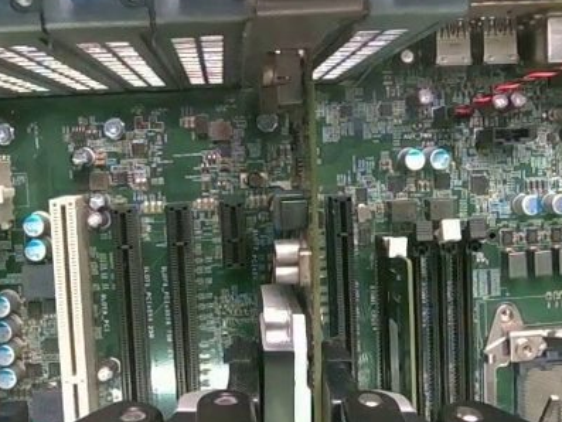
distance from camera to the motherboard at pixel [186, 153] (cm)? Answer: 21.3
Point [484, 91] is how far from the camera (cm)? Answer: 22.1
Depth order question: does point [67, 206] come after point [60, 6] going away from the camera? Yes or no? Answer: Yes.
